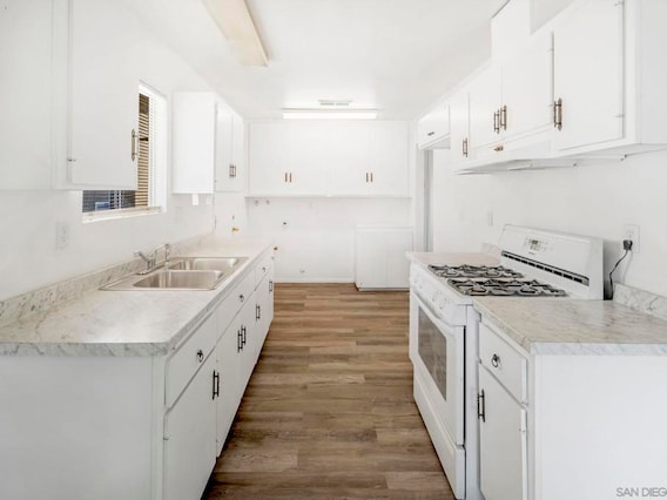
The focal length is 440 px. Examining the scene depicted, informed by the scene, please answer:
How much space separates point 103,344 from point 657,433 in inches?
65.7

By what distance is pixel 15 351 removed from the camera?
1317mm

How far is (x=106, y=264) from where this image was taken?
7.54ft

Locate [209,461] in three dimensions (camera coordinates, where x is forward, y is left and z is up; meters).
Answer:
(1.91, 0.54, -0.93)

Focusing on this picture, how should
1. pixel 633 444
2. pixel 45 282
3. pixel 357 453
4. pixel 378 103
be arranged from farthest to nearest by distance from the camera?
pixel 378 103
pixel 357 453
pixel 45 282
pixel 633 444

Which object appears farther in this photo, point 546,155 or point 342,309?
point 342,309

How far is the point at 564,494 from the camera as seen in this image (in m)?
1.32

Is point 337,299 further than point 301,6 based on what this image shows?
Yes

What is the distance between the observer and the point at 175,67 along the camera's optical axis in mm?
3292

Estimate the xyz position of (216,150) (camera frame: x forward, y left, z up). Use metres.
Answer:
(3.32, 0.89, 0.76)

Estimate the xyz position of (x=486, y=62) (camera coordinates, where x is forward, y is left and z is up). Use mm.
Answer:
(3512, -1228, 1501)

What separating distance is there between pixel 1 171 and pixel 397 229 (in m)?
5.23

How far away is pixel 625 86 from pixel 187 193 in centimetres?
276

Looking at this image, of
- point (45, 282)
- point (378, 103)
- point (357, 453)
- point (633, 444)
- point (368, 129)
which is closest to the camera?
point (633, 444)

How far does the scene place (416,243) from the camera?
6.24 meters

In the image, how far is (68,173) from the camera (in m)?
1.47

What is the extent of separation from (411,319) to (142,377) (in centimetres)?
199

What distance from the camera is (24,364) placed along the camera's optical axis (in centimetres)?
132

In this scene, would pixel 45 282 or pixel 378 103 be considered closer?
pixel 45 282

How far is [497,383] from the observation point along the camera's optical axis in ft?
5.27

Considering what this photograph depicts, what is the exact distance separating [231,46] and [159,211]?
1281 millimetres

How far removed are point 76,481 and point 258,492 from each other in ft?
2.86

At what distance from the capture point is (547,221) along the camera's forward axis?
8.14 ft
